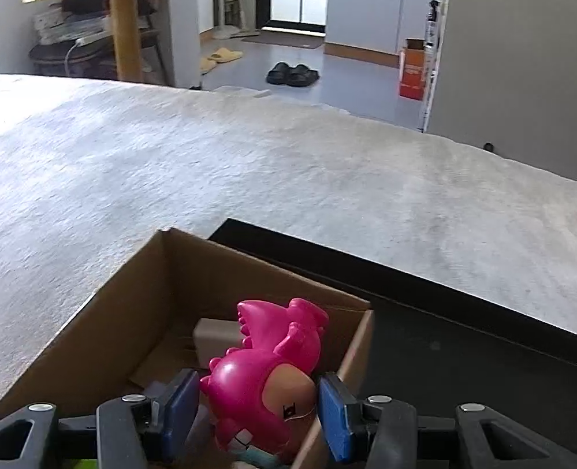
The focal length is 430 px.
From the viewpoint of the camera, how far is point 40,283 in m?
0.350

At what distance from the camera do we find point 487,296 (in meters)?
0.379

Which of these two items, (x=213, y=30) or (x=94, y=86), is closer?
(x=94, y=86)

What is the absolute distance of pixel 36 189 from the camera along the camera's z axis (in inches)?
19.11

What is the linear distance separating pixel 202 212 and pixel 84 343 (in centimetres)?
24.8

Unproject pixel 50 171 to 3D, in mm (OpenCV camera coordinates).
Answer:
(-323, -92, 521)

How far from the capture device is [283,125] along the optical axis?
651 mm

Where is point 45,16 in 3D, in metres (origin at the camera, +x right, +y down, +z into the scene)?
(-0.922, -0.881, 1.326)

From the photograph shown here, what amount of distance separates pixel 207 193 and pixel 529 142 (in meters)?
1.317

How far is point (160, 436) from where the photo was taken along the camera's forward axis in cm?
8.4

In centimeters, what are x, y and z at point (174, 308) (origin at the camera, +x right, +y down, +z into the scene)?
(-8.4, 5.4, 30.5)

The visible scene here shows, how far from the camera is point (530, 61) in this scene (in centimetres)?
118.4

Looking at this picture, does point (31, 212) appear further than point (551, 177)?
No

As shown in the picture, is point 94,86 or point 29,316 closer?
point 29,316

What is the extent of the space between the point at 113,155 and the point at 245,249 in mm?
300

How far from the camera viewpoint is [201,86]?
1937 mm

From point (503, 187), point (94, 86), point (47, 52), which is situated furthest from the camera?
point (47, 52)

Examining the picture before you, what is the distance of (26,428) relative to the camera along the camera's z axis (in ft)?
0.231

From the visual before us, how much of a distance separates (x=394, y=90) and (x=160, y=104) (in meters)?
1.652

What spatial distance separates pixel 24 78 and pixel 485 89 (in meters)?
1.404

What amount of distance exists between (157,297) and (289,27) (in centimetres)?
314.2

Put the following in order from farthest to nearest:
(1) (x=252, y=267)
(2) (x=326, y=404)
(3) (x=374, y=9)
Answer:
(3) (x=374, y=9), (1) (x=252, y=267), (2) (x=326, y=404)

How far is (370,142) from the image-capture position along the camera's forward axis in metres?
0.617
